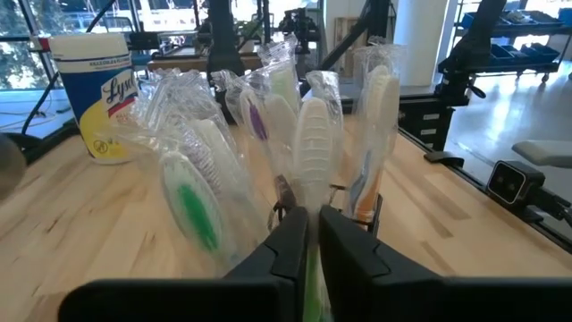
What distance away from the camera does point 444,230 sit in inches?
13.17

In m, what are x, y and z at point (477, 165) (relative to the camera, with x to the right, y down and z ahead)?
(1.508, 0.017, 2.278)

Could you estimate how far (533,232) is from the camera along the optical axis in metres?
0.327

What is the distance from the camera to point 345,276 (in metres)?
0.073

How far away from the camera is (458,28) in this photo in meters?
4.179

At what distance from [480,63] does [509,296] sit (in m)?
0.863

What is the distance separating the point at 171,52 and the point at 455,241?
2331 millimetres

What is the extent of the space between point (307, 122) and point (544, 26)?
228.63 inches

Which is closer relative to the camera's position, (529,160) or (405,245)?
(405,245)

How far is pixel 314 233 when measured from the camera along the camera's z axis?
0.102m

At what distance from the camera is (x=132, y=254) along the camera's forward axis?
1.031 ft

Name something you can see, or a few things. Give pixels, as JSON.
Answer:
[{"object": "green stem", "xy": [312, 272]}]

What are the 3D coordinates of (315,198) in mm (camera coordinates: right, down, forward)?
(10, 12, 103)

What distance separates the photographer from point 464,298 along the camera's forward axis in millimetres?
35

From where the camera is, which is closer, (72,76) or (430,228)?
(430,228)

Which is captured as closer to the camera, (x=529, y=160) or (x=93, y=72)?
(x=93, y=72)

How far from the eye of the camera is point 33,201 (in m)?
0.414

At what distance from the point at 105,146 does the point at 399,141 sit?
1.787 feet
